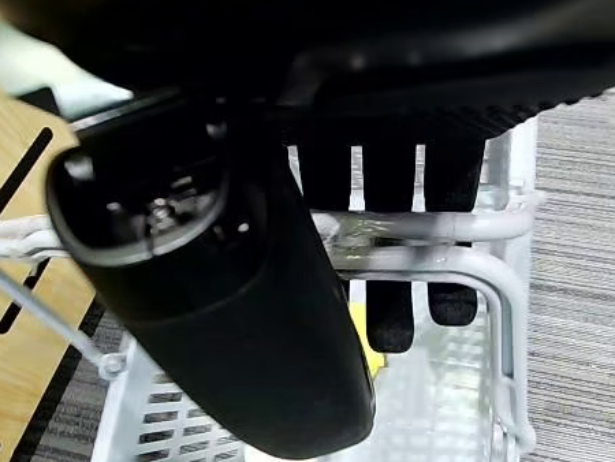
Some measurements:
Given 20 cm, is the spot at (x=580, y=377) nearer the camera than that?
Nope
